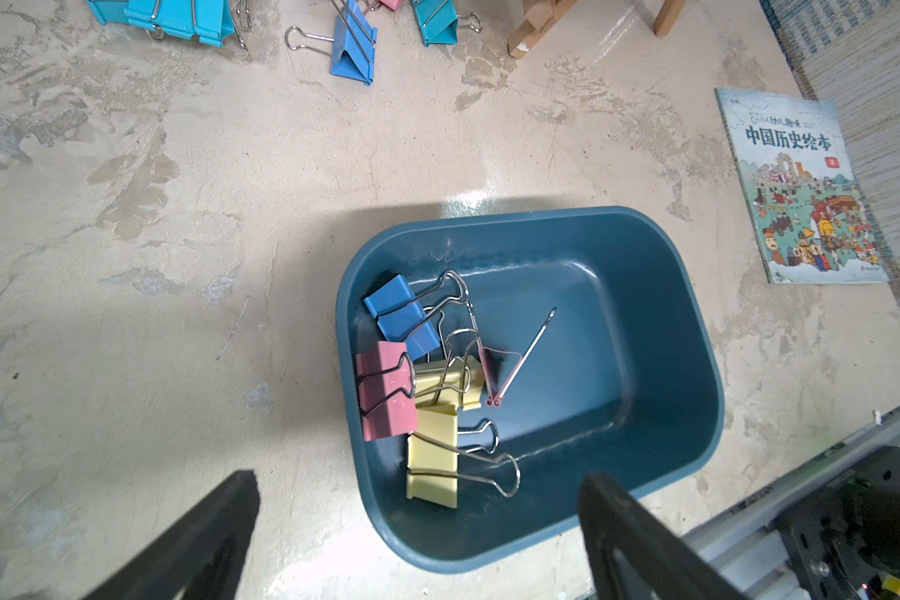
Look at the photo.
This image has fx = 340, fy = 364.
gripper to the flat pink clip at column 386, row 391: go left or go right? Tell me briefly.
Easy: left.

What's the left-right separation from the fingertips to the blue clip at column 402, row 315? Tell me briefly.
1.3 cm left, approximately.

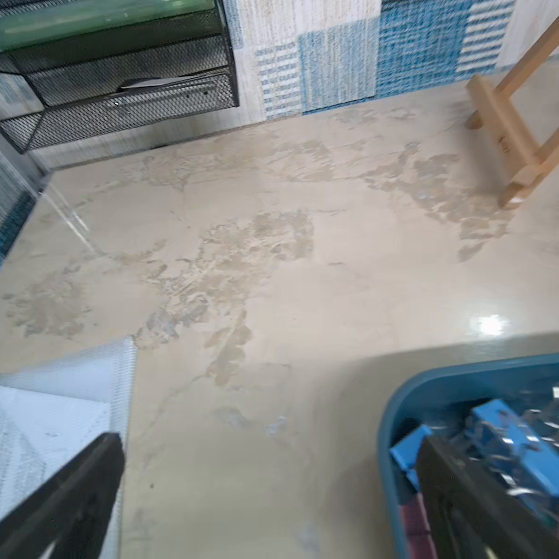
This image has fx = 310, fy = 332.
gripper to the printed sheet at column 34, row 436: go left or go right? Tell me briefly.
Easy: left.

